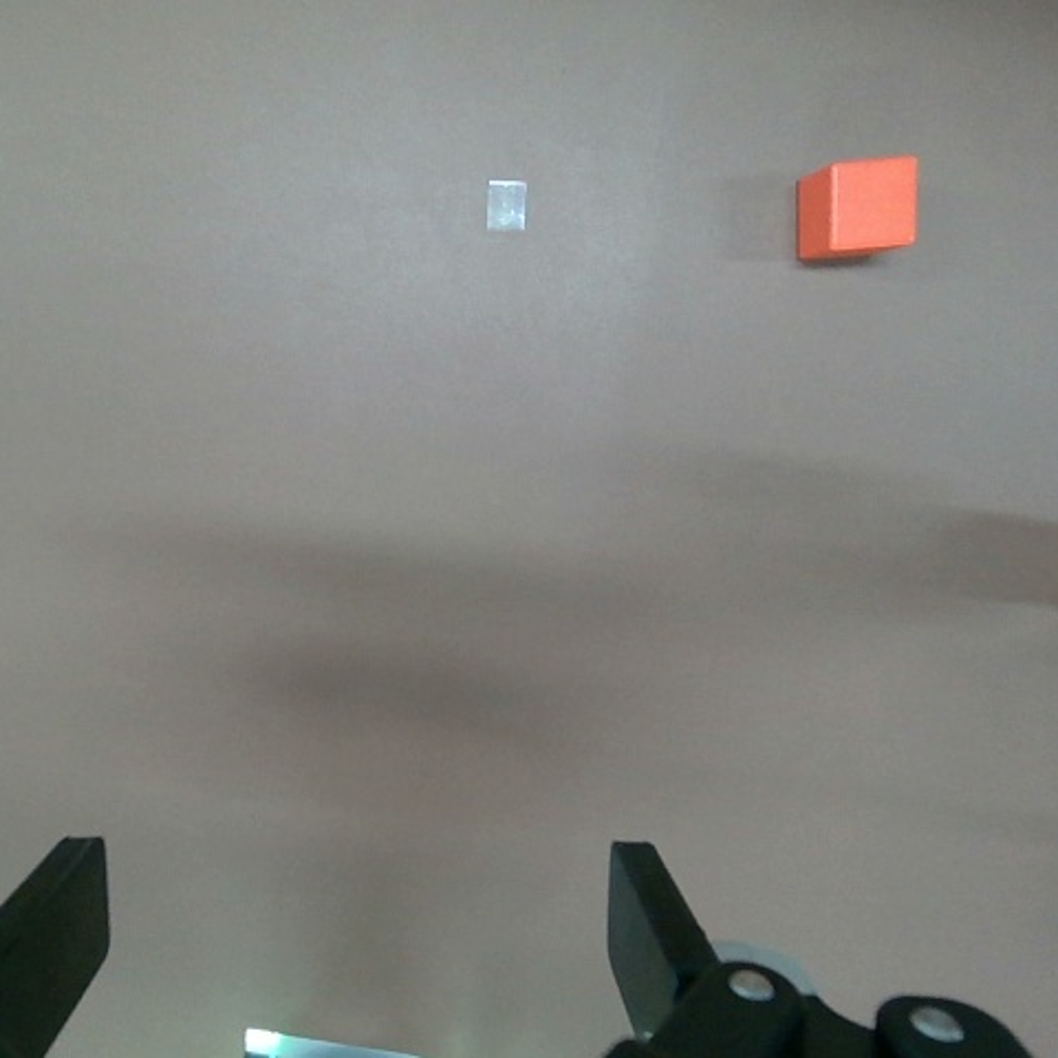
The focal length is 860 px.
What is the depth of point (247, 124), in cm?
54.8
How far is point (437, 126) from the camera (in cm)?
54.4
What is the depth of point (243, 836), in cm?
65.1
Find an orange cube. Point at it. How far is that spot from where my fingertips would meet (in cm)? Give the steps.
Where the fingertips would meet: at (361, 861), depth ≈ 16.4 cm
Orange cube: at (856, 210), depth ≈ 49.8 cm
Forward = object depth - fingertip depth = 49.8 - 16.4 = 33.4 cm
Right of the fingertips ≈ 27.0 cm
Down from the fingertips ≈ -25.5 cm
Straight-line distance = √(forward² + right² + down²) = √(33.4² + 27.0² + (-25.5)²) = 49.9 cm
